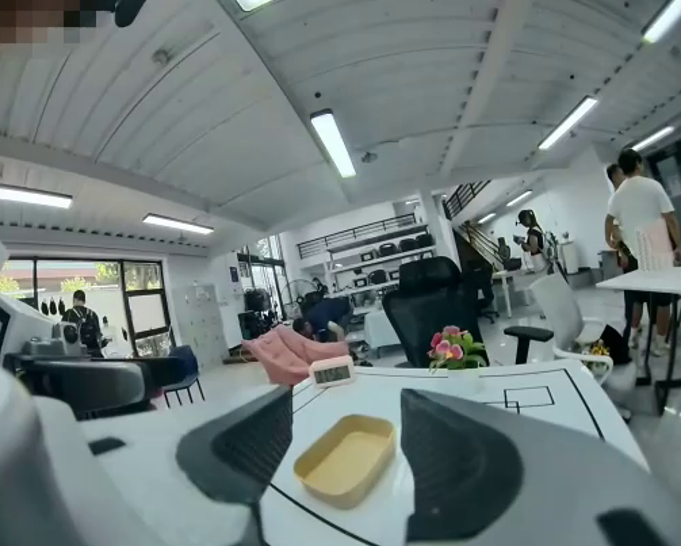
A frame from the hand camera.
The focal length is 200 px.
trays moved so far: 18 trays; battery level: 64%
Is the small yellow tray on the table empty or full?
Empty.
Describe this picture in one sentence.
A gripper's two dark fingers reach over a white table with a small yellow tray, a digital clock and a pot of pink flowers, in a bright workspace with chairs, shelves and several people.
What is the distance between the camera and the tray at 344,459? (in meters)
0.26m
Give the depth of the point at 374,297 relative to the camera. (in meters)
4.38m
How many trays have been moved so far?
So far, 18 trays have been moved.
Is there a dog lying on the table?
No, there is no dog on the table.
